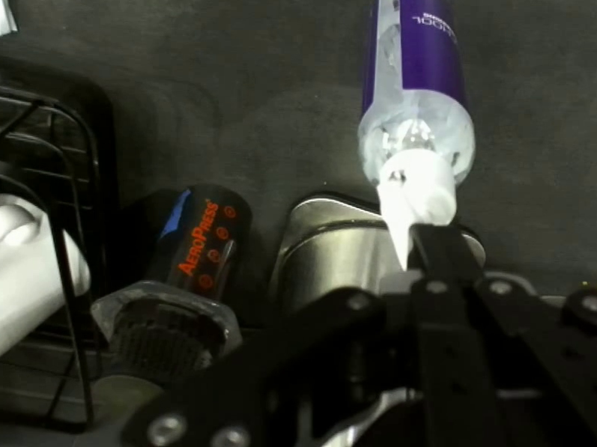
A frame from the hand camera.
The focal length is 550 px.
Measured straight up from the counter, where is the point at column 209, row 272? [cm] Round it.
It's 9cm up.

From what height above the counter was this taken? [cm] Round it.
The camera is at 32cm.

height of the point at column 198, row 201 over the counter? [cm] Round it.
Its height is 2cm.

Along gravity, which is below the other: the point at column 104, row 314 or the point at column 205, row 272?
It's the point at column 205, row 272.

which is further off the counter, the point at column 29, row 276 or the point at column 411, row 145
It's the point at column 411, row 145.

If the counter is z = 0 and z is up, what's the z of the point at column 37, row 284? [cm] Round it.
It's 11cm up.

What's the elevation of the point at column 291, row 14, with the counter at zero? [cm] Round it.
Its height is 0cm.

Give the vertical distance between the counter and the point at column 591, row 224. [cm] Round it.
Its height is 0cm.

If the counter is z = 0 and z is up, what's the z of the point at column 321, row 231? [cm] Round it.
Its height is 2cm.

